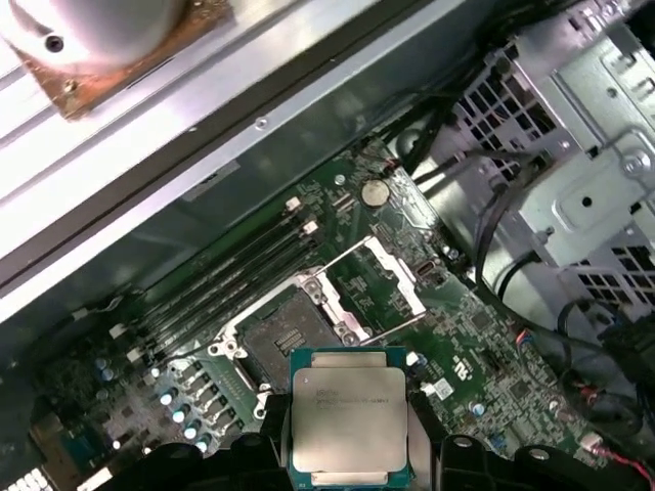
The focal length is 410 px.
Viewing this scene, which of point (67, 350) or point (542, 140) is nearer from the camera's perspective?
point (542, 140)

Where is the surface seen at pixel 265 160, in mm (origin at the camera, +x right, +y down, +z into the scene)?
(-31, -47, 212)

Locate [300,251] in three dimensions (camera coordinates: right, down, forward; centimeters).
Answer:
(-1.8, 0.1, 29.4)

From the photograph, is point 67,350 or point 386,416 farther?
point 67,350

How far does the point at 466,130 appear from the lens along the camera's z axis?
31.9 centimetres

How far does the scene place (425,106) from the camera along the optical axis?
1.065ft

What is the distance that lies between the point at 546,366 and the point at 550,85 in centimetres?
19.9

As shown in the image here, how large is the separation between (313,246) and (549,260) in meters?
0.149

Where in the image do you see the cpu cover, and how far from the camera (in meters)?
[402,283], 0.294 meters

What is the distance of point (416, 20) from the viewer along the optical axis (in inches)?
6.10

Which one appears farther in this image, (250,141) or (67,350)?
(67,350)

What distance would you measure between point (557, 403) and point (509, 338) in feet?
0.198

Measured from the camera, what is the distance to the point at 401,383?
6.01 inches

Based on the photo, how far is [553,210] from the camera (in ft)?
0.734

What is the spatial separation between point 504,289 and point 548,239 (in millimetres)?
90

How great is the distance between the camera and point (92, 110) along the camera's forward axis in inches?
12.42

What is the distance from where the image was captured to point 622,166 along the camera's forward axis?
0.747ft

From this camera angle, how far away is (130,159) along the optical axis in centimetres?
31.5
